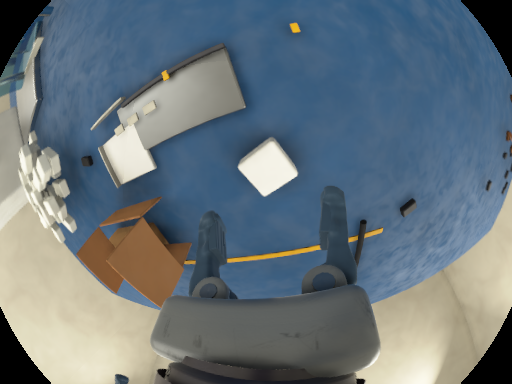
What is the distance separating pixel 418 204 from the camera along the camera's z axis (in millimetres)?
212

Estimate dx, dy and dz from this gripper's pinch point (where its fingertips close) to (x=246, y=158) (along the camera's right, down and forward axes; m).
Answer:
(-0.021, -0.050, 0.059)

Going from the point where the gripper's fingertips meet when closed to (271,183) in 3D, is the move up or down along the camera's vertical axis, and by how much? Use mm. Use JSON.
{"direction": "up", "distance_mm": 23}

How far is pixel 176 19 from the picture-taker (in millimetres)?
111

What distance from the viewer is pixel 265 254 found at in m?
0.289

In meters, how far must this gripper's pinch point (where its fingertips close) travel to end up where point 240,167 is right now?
0.078

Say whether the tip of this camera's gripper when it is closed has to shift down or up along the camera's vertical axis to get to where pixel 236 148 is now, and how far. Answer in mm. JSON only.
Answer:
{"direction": "up", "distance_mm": 66}

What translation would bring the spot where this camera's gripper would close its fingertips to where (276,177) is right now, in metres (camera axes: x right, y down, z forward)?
(0.012, -0.030, 0.064)

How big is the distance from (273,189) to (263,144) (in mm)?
53

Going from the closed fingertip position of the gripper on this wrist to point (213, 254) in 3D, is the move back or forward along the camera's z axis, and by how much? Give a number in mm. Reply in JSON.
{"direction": "back", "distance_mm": 29}

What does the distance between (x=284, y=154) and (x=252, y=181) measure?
47mm

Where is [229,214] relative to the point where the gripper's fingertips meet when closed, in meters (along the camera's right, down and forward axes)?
(-0.050, 0.020, 0.128)

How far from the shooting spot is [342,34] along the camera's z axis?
112 mm

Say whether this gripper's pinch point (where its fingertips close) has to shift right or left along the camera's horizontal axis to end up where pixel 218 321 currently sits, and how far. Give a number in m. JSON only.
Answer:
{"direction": "left", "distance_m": 0.021}

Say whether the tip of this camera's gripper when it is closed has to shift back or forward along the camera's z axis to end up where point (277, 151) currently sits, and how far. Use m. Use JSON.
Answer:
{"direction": "forward", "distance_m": 0.049}

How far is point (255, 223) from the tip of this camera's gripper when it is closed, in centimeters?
13.8

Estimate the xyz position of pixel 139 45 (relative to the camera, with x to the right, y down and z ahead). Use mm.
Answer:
(-155, -196, 125)

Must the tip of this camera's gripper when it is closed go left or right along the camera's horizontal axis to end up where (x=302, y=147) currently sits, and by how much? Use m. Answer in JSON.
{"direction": "right", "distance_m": 0.045}

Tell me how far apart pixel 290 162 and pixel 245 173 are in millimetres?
51

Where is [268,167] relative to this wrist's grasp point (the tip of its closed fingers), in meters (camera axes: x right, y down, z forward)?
(0.003, -0.040, 0.058)
